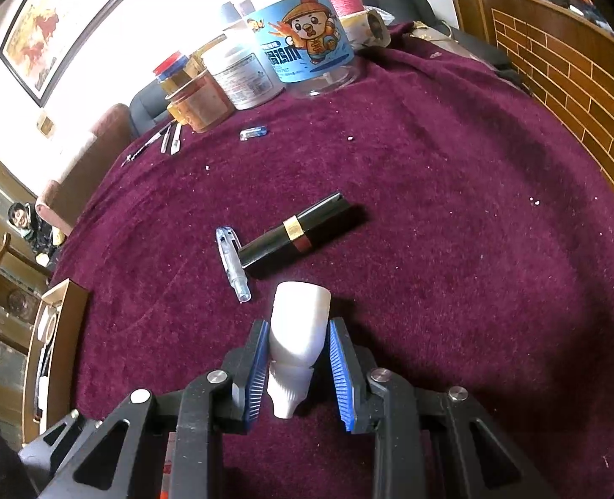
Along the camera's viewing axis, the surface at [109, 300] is 226 millimeters out.
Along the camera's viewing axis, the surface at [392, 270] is 129 millimeters out.
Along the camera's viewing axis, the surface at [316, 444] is 96 millimeters out.
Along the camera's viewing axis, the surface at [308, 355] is 103 millimeters out.
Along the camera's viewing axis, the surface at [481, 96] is 136 millimeters out.
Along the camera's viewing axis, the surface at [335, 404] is 104 millimeters out.
